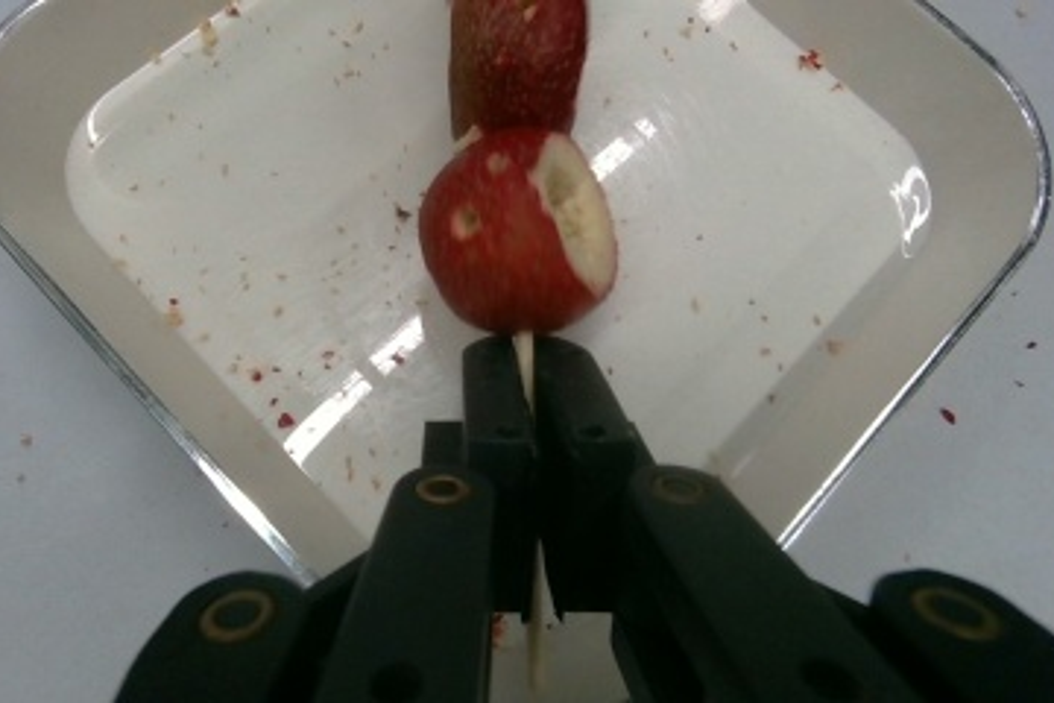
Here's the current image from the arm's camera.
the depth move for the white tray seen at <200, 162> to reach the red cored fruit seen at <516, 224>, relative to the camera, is closer
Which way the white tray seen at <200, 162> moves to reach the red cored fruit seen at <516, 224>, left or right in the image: right.
